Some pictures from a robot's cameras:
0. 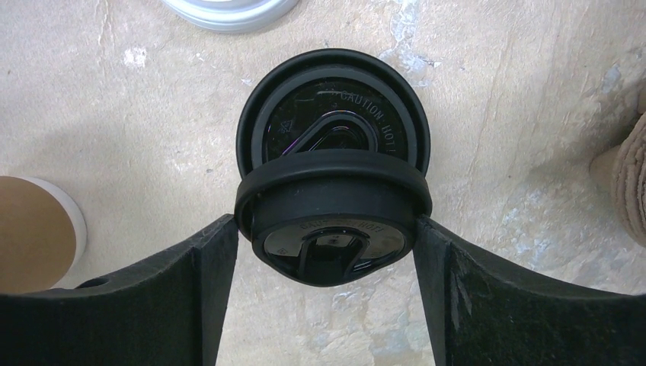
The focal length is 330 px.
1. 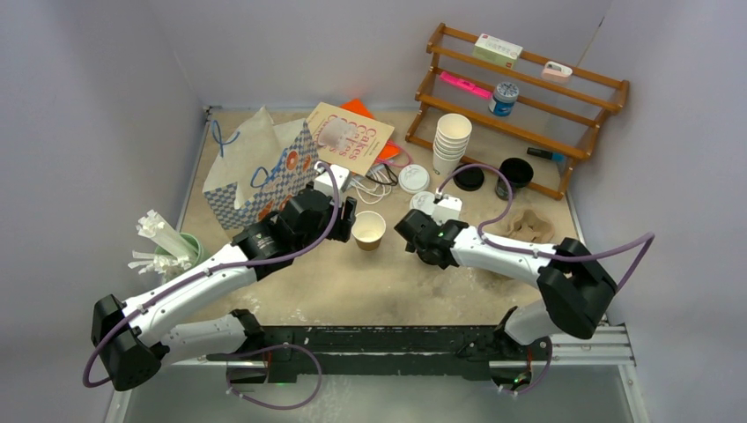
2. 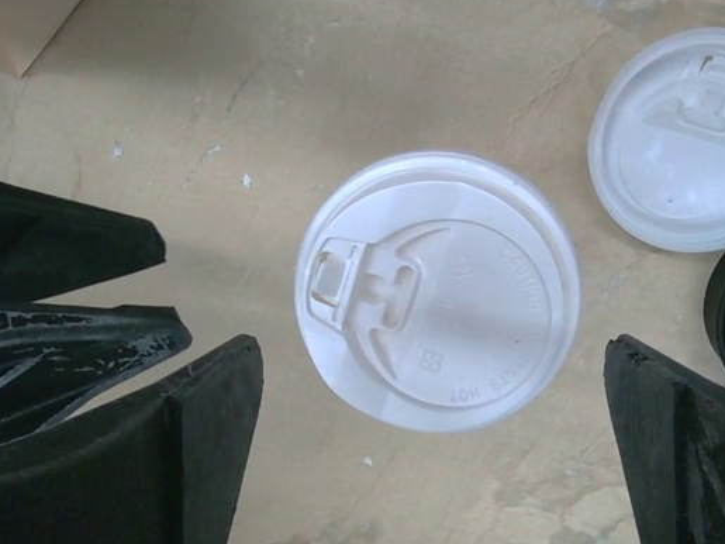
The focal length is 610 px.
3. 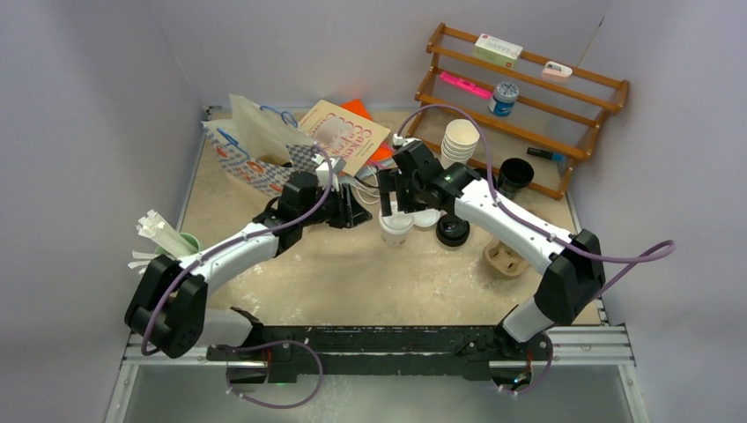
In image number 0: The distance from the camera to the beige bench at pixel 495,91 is 18 cm.
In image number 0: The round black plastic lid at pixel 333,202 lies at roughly 12 cm from the camera.
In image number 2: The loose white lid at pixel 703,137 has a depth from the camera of 25 cm.
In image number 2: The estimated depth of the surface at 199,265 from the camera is 34 cm.
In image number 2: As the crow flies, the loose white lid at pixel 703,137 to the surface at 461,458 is 20 cm.
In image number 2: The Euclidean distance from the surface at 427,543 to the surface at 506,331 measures 22 cm.
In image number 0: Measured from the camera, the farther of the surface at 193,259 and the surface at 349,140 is the surface at 349,140.
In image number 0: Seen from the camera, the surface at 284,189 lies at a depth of 12 cm.
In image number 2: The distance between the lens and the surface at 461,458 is 33 cm.
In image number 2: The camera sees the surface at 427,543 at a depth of 35 cm.
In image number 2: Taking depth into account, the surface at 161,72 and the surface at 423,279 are 20 cm apart.
